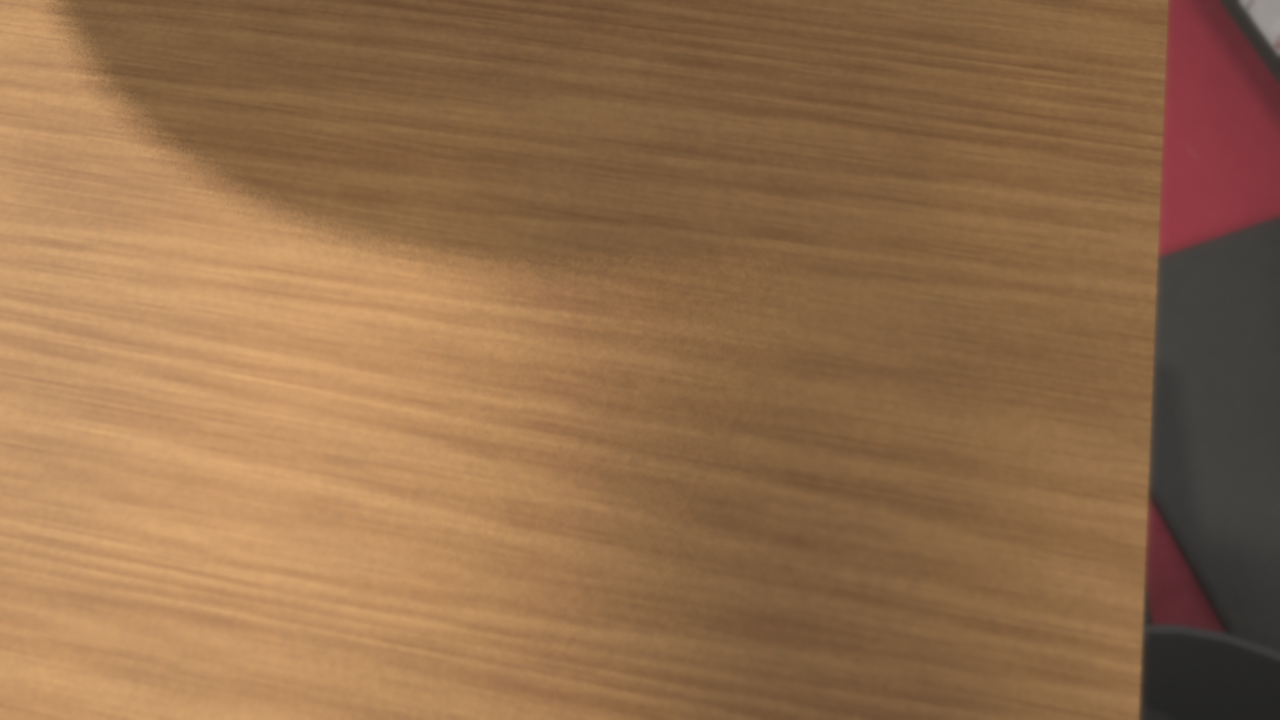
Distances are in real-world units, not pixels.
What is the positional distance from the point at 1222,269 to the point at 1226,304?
0.068ft

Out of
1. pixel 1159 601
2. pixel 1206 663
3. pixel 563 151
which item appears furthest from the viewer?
pixel 1159 601

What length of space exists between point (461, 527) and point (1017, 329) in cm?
6.1

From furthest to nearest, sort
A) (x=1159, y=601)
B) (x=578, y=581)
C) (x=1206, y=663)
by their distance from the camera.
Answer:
(x=1159, y=601) > (x=1206, y=663) > (x=578, y=581)

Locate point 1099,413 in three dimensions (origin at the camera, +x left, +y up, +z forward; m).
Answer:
(-0.046, -0.005, 0.127)

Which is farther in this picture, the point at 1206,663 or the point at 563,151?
the point at 1206,663

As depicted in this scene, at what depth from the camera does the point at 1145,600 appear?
48.3cm

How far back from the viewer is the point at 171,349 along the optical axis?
136 mm

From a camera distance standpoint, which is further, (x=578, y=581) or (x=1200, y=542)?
(x=1200, y=542)

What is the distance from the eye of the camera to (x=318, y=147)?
146mm

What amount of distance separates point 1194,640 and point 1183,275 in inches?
9.67

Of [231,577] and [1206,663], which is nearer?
[231,577]

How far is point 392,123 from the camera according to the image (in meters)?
0.147

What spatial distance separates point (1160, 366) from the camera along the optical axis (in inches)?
25.09

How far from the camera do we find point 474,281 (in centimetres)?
13.7

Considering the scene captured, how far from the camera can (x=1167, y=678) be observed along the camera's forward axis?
1.736ft

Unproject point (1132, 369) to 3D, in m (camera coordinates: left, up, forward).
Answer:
(-0.051, -0.001, 0.129)

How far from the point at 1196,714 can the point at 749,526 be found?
0.508 m

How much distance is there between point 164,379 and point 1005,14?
10.5 centimetres

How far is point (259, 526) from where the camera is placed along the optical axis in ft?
0.415

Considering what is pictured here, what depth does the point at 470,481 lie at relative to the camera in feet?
0.418

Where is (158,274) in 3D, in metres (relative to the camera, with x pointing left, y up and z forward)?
(0.054, 0.010, 0.140)
